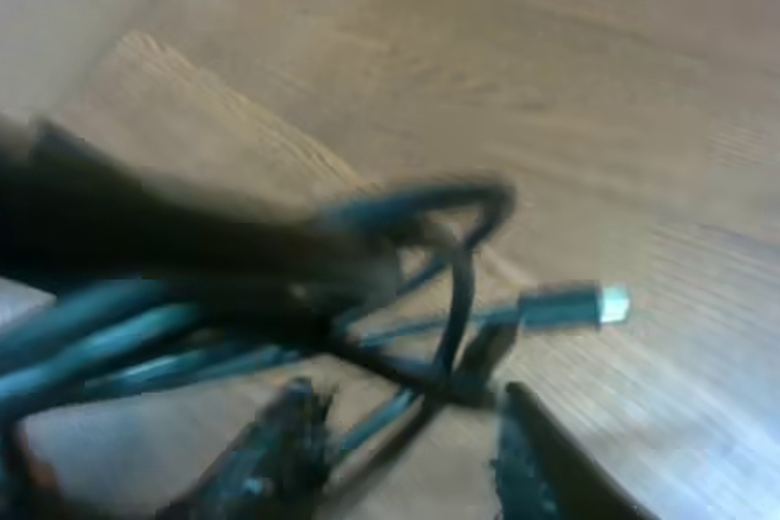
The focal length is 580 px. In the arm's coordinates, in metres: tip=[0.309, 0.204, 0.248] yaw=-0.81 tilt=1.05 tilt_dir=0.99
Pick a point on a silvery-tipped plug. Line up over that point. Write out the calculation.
Silvery-tipped plug: pixel (611, 305)
Going straight down, the gripper lands at: (607, 518)
Gap right in the image ≈ 0.021 m
Gap up in the image ≈ 0.114 m
Image right, in the arm's axes = (cos(yaw), sin(yaw)) = (cos(-0.81), sin(-0.81)) = (0.689, -0.724)
Image up, in the arm's axes = (-sin(yaw), cos(yaw)) = (0.724, 0.689)
Move = gap right × image right + gap up × image up = 0.021 × (0.689, -0.724) + 0.114 × (0.724, 0.689) = (0.097, 0.063) m
Goal = tip + move = (0.309, 0.204) + (0.097, 0.063) = (0.406, 0.267) m
Distance to move = √(0.097² + 0.063²) = 0.116 m
Lined up before the move (within 0.02 m)? 0.116 ≥ 0.02, so no
